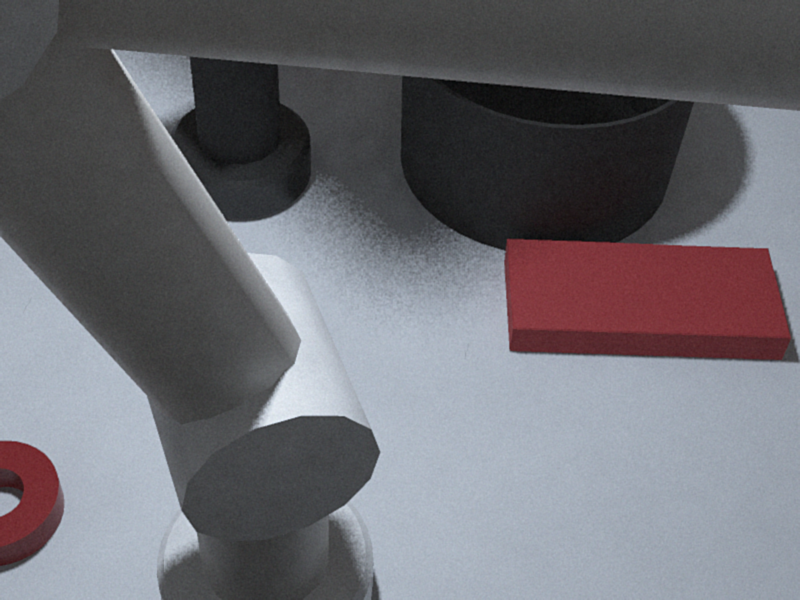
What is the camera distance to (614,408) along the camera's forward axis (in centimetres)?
75.7

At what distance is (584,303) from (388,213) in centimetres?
15.9

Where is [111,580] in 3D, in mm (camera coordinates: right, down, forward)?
(-154, 150, 669)

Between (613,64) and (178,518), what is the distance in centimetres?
37.4

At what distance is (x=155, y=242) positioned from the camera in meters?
0.412

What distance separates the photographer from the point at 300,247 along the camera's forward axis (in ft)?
2.742

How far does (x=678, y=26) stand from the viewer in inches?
15.11

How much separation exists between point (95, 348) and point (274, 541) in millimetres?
252

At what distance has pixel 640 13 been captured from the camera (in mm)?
377

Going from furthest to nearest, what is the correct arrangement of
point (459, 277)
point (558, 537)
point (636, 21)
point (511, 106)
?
point (511, 106) > point (459, 277) > point (558, 537) > point (636, 21)

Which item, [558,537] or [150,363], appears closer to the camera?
[150,363]

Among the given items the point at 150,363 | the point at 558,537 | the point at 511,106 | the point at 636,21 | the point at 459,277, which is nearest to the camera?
the point at 636,21

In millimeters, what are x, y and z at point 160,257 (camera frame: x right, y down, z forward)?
(-80, -14, 417)

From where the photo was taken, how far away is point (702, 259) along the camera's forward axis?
811 millimetres

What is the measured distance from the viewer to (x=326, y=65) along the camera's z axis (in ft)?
1.223

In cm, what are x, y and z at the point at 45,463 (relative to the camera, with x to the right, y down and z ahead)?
(-19.7, 9.1, 69.3)

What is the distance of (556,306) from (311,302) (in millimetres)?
269

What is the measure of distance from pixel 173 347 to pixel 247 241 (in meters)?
0.392

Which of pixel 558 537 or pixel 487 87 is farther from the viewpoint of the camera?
pixel 487 87

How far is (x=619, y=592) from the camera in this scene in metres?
0.675

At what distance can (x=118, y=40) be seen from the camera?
345 millimetres

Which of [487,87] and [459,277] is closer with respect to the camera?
[459,277]

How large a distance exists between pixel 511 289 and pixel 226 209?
20.1 cm
